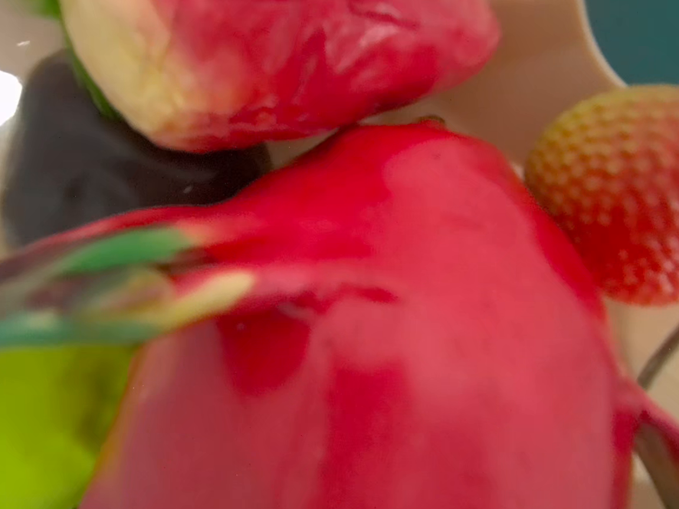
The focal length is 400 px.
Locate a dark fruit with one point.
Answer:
(74, 174)

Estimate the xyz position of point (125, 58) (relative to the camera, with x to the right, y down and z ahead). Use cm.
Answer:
(-3.2, -2.7, 5.9)

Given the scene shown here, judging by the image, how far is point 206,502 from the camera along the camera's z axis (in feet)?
0.177

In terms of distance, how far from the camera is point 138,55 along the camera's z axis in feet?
0.192

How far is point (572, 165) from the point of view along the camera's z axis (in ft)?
0.258

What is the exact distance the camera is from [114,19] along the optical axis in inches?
2.23

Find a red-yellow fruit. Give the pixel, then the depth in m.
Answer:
[271,15], 0.056 m

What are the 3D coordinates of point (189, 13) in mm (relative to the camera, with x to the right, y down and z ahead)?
(-21, -32, 56)

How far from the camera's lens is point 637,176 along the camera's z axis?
0.072 meters

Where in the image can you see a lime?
(26, 444)

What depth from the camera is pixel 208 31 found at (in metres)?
0.057

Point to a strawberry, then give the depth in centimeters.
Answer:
[668,193], 7.0 centimeters

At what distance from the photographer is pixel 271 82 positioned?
2.39 inches

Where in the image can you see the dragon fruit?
(392, 396)

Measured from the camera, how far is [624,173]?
7.3 centimetres
